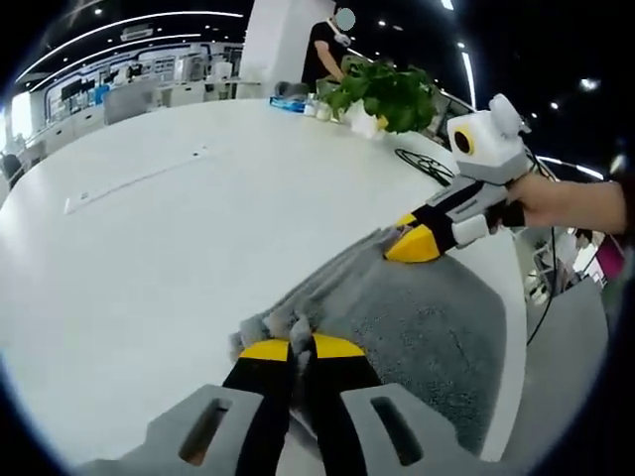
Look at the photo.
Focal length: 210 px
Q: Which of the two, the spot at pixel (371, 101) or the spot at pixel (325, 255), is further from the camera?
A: spot at pixel (371, 101)
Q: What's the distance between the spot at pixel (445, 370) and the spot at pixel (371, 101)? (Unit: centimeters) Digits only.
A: 59.5
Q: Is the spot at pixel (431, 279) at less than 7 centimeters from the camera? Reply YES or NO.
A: NO.
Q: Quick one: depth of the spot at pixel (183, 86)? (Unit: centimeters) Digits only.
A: 149.5
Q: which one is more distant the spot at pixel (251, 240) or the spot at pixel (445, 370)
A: spot at pixel (251, 240)
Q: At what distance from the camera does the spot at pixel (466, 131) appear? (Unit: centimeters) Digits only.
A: 13.2
